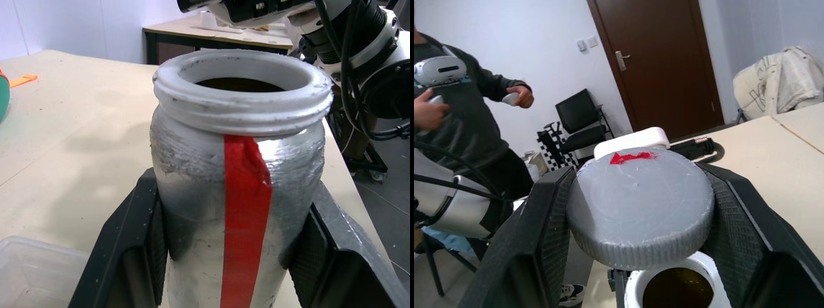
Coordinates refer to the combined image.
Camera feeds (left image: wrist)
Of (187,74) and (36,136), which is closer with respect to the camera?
(187,74)

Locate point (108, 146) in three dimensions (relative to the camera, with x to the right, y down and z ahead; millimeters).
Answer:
(-137, -12, 356)

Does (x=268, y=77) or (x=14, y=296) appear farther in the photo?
(x=14, y=296)

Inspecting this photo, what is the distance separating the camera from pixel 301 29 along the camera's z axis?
0.22 m

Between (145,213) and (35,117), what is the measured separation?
43.7 cm

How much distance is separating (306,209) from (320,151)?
0.048ft

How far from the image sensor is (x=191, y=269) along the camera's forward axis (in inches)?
2.81

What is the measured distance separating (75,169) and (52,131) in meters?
0.11

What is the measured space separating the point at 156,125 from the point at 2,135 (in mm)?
408

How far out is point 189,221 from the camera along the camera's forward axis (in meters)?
0.06

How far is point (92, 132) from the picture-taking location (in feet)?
1.26

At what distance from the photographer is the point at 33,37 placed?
67.9cm

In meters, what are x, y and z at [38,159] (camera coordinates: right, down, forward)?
(-0.215, 0.005, 0.322)

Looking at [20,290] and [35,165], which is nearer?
[20,290]

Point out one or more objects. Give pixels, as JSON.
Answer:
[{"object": "clear box", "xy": [38, 270]}]

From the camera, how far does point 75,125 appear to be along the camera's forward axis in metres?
0.40

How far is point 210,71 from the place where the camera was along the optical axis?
0.07m

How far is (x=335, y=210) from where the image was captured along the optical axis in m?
0.07
